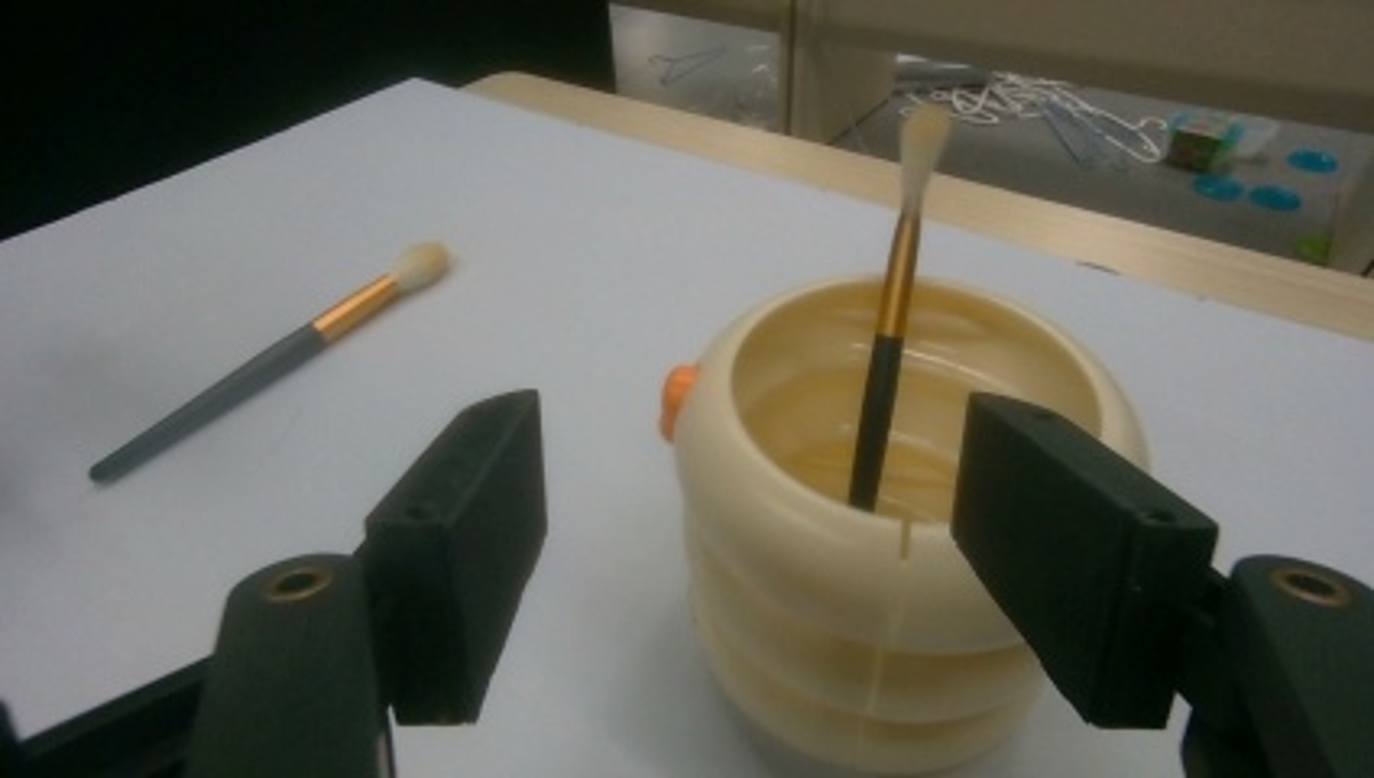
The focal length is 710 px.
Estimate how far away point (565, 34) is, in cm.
125.8
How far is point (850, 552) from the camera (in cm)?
13.2
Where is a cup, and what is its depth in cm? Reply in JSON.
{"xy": [876, 666], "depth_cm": 14.7}
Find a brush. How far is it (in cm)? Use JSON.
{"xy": [422, 264], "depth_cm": 36.4}
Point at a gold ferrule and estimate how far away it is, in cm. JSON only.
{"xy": [335, 322], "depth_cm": 33.6}
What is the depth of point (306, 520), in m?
0.262
